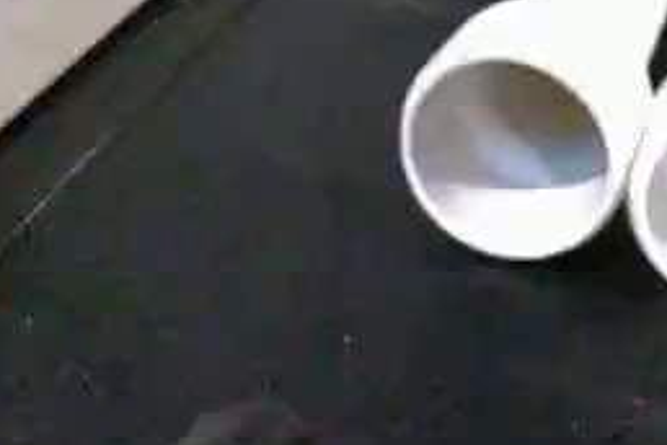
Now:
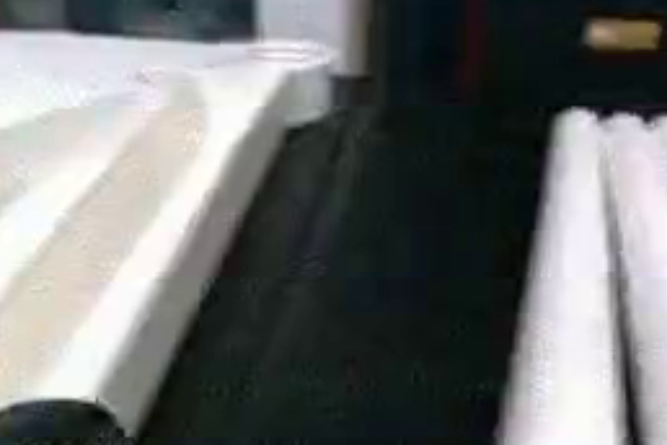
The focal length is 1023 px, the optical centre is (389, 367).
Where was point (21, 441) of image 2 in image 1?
on the gripper
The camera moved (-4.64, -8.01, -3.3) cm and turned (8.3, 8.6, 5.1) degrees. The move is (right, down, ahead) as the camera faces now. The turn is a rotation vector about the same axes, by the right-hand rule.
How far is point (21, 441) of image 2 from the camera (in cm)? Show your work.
In image 1: it moves with the camera, so can't triangulate
Depth by eye ≈ 8.5 cm
